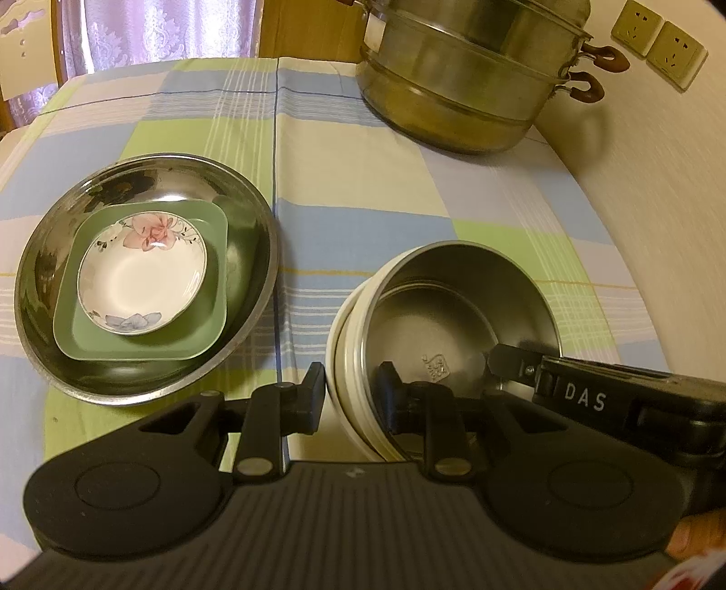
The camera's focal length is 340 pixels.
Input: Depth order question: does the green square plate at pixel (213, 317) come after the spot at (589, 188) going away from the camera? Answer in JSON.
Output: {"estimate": false}
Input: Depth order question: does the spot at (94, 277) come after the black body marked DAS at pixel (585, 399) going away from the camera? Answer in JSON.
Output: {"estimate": true}
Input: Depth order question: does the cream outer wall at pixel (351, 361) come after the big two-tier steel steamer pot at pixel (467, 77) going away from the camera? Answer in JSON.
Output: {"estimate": false}
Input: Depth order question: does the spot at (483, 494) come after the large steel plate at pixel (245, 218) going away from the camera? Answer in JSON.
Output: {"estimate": false}
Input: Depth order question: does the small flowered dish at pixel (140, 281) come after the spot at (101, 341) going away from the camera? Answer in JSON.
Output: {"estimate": true}
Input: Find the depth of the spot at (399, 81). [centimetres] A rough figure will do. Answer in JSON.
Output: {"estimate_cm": 33}
